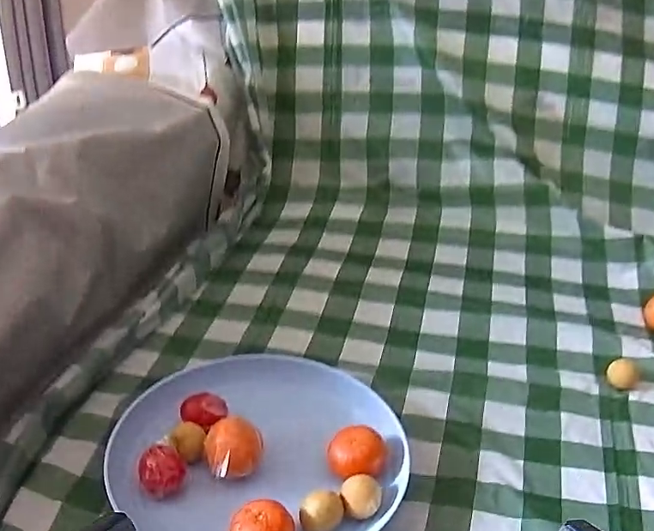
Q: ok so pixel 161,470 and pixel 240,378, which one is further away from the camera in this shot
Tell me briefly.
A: Farther: pixel 240,378
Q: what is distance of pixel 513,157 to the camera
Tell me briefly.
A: About 69.0 cm from the camera.
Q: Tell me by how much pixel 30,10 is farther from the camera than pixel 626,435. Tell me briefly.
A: By about 51.9 cm.
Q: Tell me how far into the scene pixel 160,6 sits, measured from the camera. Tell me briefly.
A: That's 79.3 cm.
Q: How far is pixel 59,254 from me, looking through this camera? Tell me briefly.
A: About 47.9 cm.
